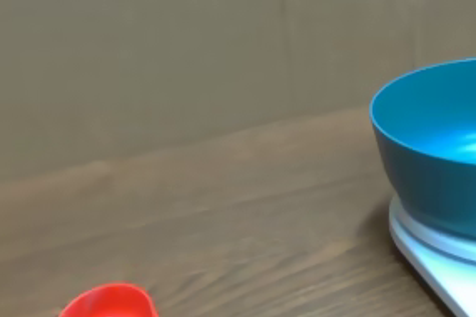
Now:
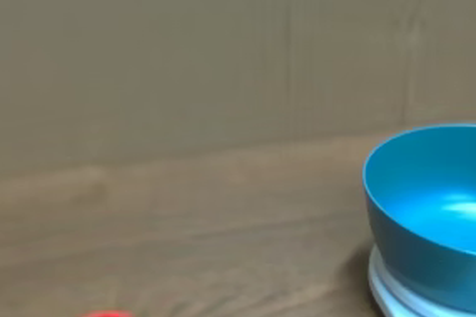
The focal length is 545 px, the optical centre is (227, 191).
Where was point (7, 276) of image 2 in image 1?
[12, 268]
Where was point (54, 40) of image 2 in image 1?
[46, 35]
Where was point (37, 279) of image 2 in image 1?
[43, 268]
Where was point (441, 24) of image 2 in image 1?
out of view
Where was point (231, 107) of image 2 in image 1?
[233, 88]
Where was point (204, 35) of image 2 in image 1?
[197, 15]
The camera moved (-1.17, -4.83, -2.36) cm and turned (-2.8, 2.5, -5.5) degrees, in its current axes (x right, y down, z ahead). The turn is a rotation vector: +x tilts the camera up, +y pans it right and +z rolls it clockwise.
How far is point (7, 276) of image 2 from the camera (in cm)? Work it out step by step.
Same point in image 1: (12, 268)
Lens distortion: small
Corrected for the turn = (12, 268) rotated by (2.8, -2.5, 5.5) degrees = (-20, 220)
Shift in y = 220 - 276 = -56 px
Pixels from centre = 220 - 191 = 29 px
Depth = (focal length · move down - pixels from centre · move ahead) / shift = (545 · (-4.83) - 29 · (-2.36)) / (-56) = (-2632.35 - (-68.44)) / (-56) = -2563.91 / (-56) = 45.8 cm
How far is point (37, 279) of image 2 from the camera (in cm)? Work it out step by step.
Same point in image 1: (43, 268)
Lens distortion: small
Corrected for the turn = (43, 268) rotated by (2.8, -2.5, 5.5) degrees = (12, 223)
Shift in y = 223 - 279 = -56 px
Pixels from centre = 223 - 191 = 32 px
Depth = (focal length · move down - pixels from centre · move ahead) / shift = (545 · (-4.83) - 32 · (-2.36)) / (-56) = (-2632.35 - (-75.52)) / (-56) = -2556.83 / (-56) = 45.7 cm
